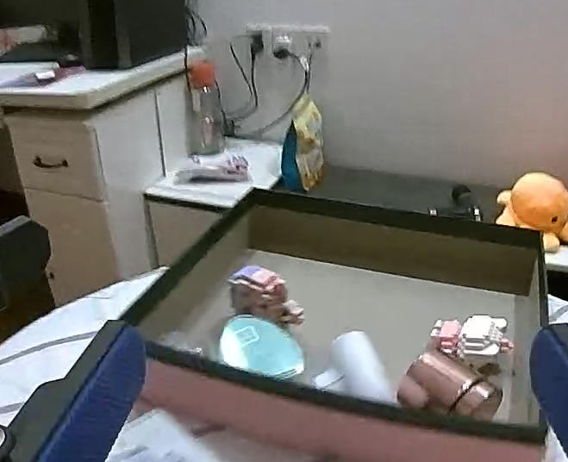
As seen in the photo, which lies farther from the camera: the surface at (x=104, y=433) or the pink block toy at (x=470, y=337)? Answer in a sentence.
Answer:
Comparing the pink block toy at (x=470, y=337) and the surface at (x=104, y=433), the more distant object is the pink block toy at (x=470, y=337).
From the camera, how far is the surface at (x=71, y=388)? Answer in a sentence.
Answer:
The camera is separated from the surface at (x=71, y=388) by 8.9 cm.
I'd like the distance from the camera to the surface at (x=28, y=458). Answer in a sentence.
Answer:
The surface at (x=28, y=458) appears at a camera distance of 7.1 cm.
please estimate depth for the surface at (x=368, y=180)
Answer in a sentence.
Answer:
The distance from the camera to the surface at (x=368, y=180) is 141.0 cm.
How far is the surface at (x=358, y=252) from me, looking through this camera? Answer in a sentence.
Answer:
The surface at (x=358, y=252) lies at roughly 48.8 cm from the camera.
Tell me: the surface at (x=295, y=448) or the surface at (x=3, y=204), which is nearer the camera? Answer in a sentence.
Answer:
Of the surface at (x=3, y=204) and the surface at (x=295, y=448), the one nearer the lens is the surface at (x=295, y=448).
